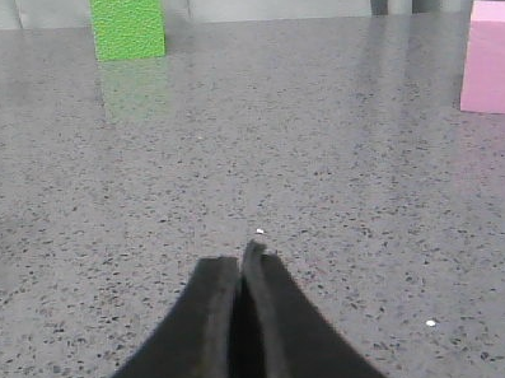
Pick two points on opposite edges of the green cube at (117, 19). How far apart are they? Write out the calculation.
True span: about 6.0 cm
Opposite edges: (92, 22), (162, 14)
Span in the image = sqrt((162 - 92)^2 + (22 - 14)^2) = 70 px
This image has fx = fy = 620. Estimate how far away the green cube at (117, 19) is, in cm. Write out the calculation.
Depth = focal length * true span / span in the image = 620 * 6.0 / 70 = 53.1 cm
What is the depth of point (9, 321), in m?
0.240
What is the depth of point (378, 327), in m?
0.226
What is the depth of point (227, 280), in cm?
10.5
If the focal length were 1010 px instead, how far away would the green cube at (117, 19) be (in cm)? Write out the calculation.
Depth = focal length * true span / span in the image = 1010 * 6.0 / 70 = 86.6 cm
